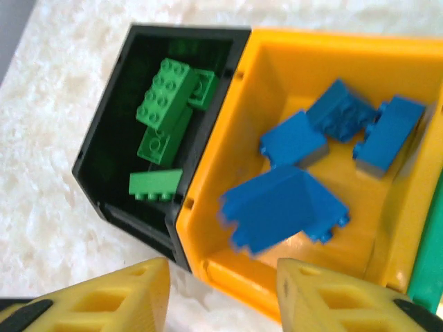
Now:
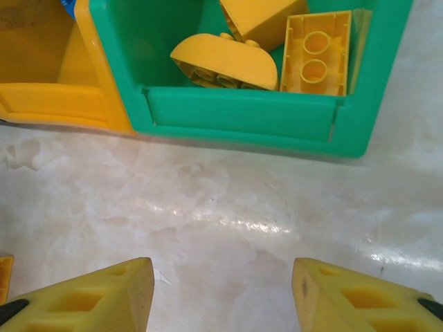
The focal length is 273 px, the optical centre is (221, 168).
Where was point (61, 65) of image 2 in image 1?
hidden
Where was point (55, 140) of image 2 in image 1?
hidden
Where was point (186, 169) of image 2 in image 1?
out of view
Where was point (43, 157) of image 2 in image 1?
[216, 299]
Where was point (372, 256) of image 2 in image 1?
out of view
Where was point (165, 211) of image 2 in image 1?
out of view
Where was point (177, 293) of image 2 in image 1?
out of view
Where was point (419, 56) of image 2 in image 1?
out of view
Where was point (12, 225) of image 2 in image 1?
out of view
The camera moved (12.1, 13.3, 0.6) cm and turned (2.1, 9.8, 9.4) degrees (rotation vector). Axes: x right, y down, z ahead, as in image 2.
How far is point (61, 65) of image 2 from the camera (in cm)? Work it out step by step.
In image 1: hidden, so can't triangulate
Depth by eye ≈ 22.5 cm
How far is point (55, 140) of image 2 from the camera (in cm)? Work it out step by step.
In image 1: hidden, so can't triangulate
Depth by eye ≈ 21.9 cm
